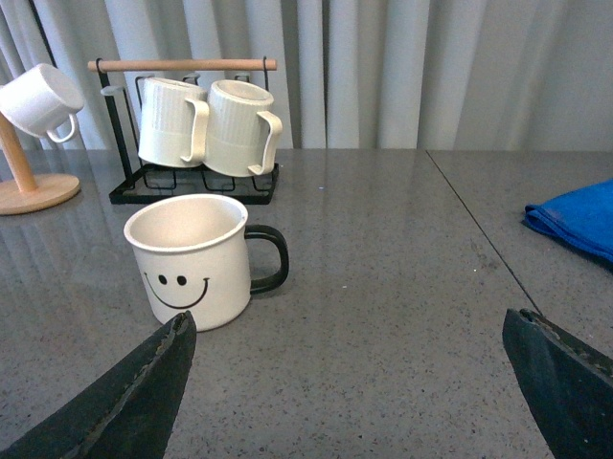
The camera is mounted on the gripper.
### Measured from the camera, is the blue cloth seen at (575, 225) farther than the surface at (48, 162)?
No

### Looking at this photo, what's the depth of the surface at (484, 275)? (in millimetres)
380 millimetres

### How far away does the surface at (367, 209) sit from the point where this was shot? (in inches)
20.2 inches

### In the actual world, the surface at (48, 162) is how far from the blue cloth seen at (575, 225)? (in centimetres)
83.6 centimetres

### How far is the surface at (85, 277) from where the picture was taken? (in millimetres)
383 millimetres

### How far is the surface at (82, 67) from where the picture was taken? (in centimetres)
69.3 centimetres

